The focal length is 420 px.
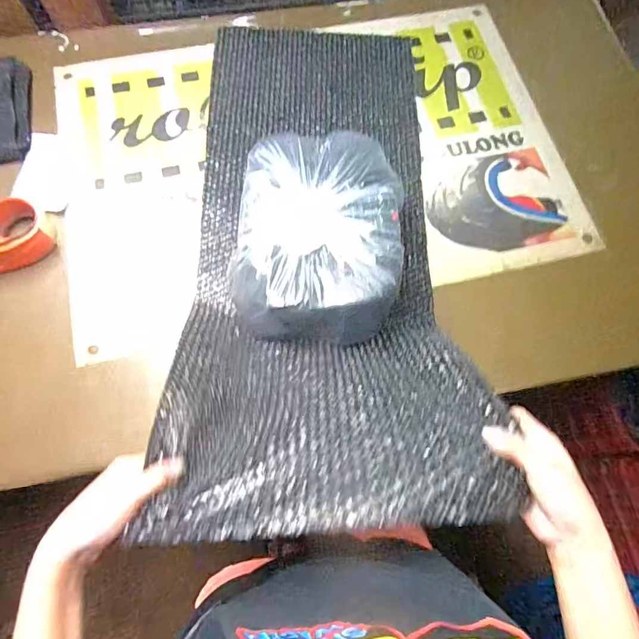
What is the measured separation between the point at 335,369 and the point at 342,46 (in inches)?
27.46

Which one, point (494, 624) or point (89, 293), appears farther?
point (89, 293)

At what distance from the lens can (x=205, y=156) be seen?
30.71 inches

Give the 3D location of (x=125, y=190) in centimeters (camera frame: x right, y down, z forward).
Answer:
(-34.4, -22.7, 75.5)

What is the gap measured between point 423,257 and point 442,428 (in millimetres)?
395

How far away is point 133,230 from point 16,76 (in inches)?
15.23

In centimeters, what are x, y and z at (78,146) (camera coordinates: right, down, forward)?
(-43.9, -31.4, 77.7)

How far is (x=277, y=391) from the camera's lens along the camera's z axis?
507 millimetres

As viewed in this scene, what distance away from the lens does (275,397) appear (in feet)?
1.632

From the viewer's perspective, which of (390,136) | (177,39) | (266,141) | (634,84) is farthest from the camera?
(177,39)

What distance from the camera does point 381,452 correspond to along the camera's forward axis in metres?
0.385

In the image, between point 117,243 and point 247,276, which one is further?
point 117,243

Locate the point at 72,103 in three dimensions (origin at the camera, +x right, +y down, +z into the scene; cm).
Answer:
(-46.6, -40.8, 80.6)

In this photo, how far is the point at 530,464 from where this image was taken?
36.6 cm

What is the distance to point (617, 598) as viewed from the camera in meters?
0.332

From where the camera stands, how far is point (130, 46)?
0.933 meters

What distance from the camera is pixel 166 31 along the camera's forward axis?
960 millimetres

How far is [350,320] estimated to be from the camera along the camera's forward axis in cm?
55.7

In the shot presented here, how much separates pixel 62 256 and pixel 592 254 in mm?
918

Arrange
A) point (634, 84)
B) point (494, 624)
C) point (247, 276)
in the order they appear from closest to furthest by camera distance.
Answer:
point (494, 624) → point (247, 276) → point (634, 84)

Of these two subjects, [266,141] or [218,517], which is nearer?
[218,517]

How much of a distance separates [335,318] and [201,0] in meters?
0.874

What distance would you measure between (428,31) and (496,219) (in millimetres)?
457
